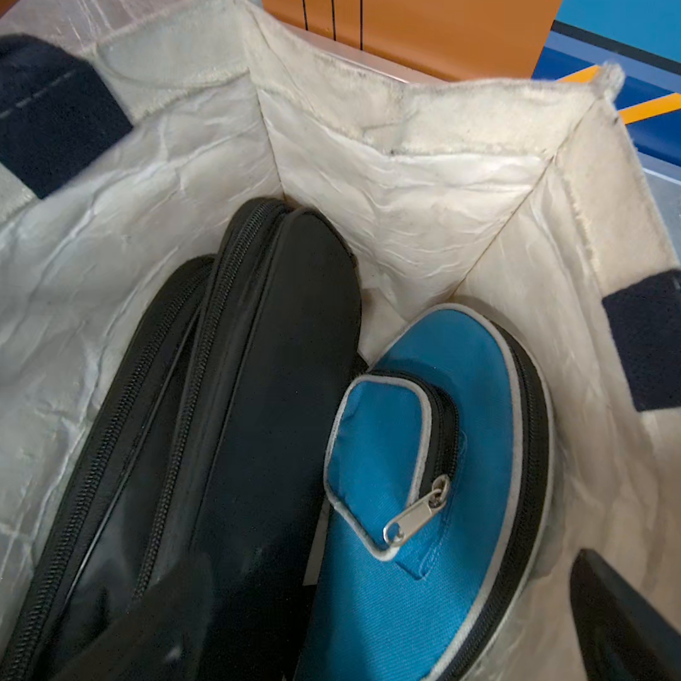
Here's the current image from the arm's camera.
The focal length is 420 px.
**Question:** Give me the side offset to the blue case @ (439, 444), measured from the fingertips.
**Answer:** 2 cm right.

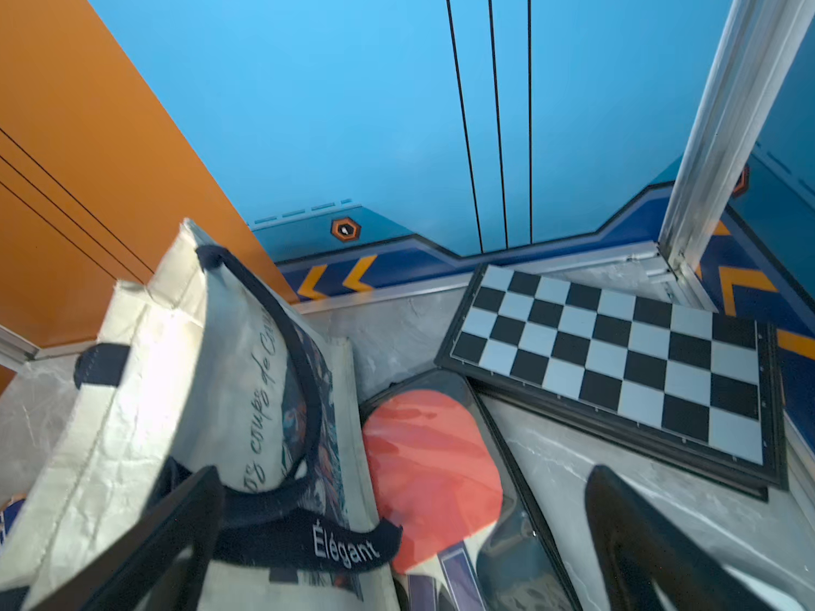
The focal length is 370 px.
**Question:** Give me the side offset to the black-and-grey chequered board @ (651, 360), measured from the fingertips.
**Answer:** 26 cm right.

